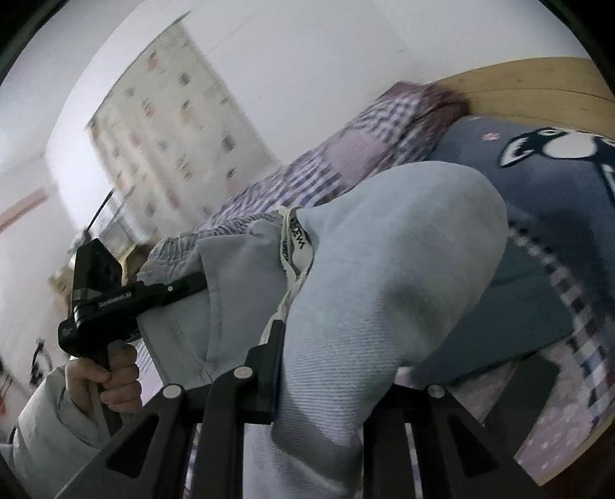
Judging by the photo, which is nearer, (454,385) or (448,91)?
(454,385)

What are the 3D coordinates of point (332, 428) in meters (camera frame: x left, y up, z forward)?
(-0.009, -0.053, 0.063)

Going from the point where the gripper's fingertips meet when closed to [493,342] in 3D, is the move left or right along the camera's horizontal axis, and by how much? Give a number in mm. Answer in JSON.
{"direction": "right", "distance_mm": 247}

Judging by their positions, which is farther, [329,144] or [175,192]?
[175,192]

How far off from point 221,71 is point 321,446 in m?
1.637

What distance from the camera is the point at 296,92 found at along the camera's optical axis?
42.53 inches

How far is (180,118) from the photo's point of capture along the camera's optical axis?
1.164 m

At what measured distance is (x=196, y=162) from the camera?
1329mm

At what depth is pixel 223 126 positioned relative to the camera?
1208 mm

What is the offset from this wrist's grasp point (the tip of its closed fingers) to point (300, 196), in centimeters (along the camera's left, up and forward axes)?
(1.3, 30.9, 77.9)

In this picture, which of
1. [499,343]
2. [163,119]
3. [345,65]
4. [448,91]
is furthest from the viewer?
[163,119]

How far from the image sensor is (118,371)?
157 millimetres

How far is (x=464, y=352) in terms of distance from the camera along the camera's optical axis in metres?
0.243

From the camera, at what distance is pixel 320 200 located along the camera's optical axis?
87.6 cm

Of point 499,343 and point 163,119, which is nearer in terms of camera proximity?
point 499,343

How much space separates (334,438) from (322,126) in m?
1.411

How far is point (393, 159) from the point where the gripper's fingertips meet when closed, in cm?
88.2

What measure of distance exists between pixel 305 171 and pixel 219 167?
720mm

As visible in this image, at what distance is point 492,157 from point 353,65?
1020 millimetres

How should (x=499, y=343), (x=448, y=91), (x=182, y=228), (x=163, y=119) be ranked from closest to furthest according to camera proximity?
(x=499, y=343) → (x=448, y=91) → (x=163, y=119) → (x=182, y=228)

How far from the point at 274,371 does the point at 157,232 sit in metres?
1.941

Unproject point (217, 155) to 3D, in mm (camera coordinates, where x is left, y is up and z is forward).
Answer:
(541, 696, 1309)

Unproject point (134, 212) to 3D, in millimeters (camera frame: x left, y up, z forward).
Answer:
(1374, 431, 1533)

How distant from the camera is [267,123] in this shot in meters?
1.189

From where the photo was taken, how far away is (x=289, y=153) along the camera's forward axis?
128.3cm

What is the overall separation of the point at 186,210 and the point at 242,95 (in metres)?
0.880

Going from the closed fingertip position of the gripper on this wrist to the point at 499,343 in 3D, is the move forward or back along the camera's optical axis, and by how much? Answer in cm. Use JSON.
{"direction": "forward", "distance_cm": 8.6}
